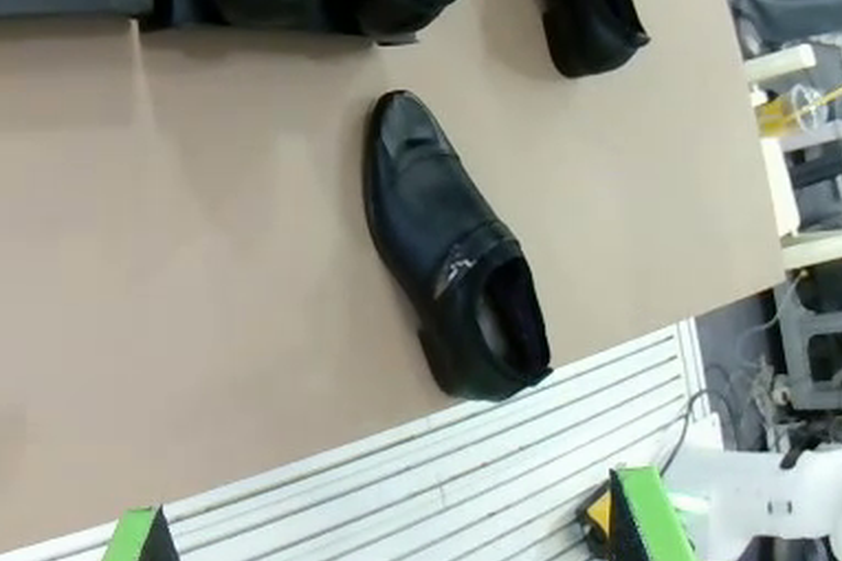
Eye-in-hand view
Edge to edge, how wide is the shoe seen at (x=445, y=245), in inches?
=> 4.0 in
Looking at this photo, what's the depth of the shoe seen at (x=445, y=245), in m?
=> 0.632 m
